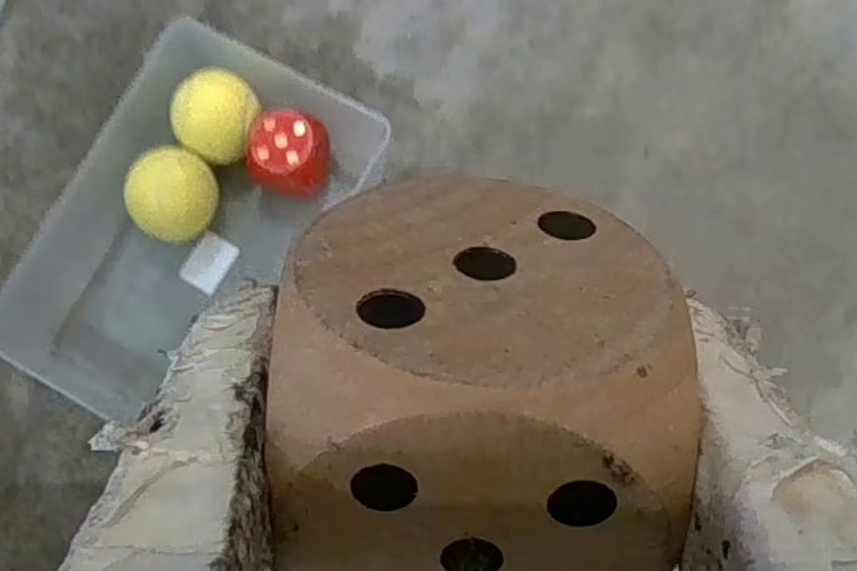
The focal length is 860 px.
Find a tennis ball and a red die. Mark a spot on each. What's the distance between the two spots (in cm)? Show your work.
Tennis ball: pixel (172, 182), depth ≈ 59.7 cm
Red die: pixel (290, 136), depth ≈ 60.2 cm
Difference in the image plane ≈ 8.8 cm
Depth difference = 60.2 - 59.7 = 0.5 cm
Distance = √(difference in the image plane² + depth difference²) = √(8.8² + 0.5²) = 8.8 cm
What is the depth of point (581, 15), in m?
0.673
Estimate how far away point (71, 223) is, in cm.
66.1
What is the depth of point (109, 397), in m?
0.655
